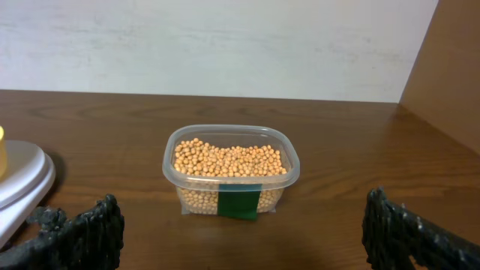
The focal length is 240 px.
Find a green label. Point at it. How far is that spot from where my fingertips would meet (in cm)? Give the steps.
Where the fingertips would meet: pixel (237, 223), depth ≈ 9.5 cm
Green label: pixel (237, 202), depth ≈ 27.8 cm
Forward = object depth − fingertip depth = 27.8 − 9.5 = 18.3 cm
Right of the fingertips ≈ 0.0 cm
Down from the fingertips ≈ 4.4 cm
Distance = √(forward² + right² + down²) = √(18.3² + 0.0² + 4.4²) = 18.8 cm
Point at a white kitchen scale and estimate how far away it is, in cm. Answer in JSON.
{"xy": [27, 178], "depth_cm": 27.7}
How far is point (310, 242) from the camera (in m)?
0.28
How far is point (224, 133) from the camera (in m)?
0.34
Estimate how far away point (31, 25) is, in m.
0.49
